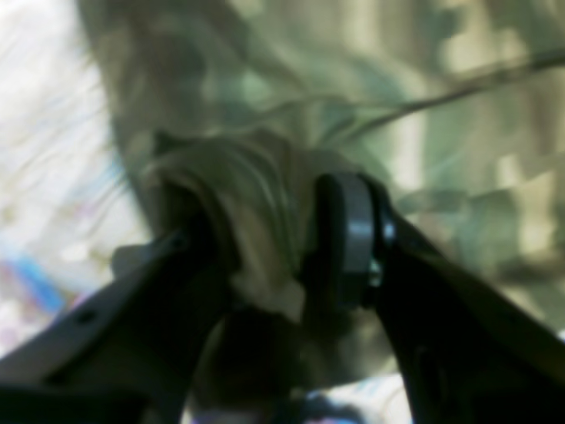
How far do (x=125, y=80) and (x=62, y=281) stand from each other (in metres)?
0.07

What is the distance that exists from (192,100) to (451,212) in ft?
0.33

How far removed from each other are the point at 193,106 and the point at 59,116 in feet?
0.14

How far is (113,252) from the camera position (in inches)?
4.50

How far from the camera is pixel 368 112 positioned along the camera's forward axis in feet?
0.36

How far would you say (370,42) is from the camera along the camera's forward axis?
108 millimetres

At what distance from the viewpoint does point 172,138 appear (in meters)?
0.10

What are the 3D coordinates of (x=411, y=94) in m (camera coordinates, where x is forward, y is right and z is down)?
(0.111, 0.046, -0.042)

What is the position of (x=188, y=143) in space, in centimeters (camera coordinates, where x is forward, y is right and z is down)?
(10.3, -2.9, -2.1)

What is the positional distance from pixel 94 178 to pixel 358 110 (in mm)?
92

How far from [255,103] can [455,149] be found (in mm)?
74

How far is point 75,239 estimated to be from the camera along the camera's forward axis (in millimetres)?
113

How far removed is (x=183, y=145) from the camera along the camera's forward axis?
0.10 m

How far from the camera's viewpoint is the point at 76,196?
0.365 ft

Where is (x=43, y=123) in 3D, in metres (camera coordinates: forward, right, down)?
(0.108, -0.076, -0.028)

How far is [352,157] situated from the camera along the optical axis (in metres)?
0.11

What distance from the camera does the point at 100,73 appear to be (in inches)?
4.20

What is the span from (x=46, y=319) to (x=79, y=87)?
8.1 centimetres
